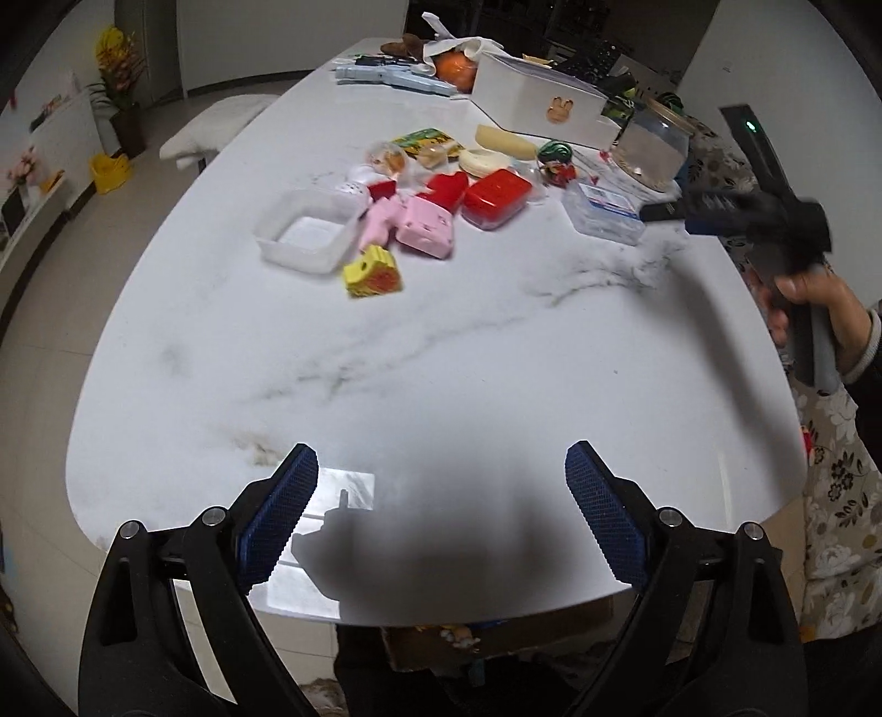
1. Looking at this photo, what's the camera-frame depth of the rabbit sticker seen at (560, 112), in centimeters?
Around 40.2 centimeters.
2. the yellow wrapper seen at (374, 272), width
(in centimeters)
roughly 3.8 centimeters
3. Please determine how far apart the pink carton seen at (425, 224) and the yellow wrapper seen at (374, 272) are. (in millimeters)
Just about 57 millimeters.
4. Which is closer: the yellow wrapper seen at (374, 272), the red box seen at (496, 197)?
Should be the yellow wrapper.
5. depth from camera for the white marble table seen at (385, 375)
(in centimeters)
I'd estimate 20.2 centimeters.
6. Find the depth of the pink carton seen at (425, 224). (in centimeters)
Around 23.6 centimeters.
